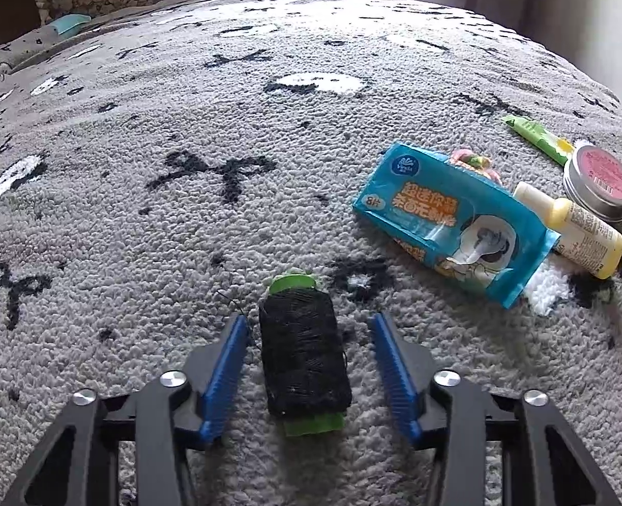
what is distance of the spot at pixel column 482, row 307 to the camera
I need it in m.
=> It's 0.124 m away.
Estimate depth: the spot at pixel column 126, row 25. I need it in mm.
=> 552 mm from the camera.
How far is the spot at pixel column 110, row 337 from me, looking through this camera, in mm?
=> About 113 mm.
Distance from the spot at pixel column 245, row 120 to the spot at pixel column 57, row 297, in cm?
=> Close to 17.8 cm.
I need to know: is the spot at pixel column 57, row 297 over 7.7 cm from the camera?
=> Yep
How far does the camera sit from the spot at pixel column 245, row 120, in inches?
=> The depth is 8.7 in.
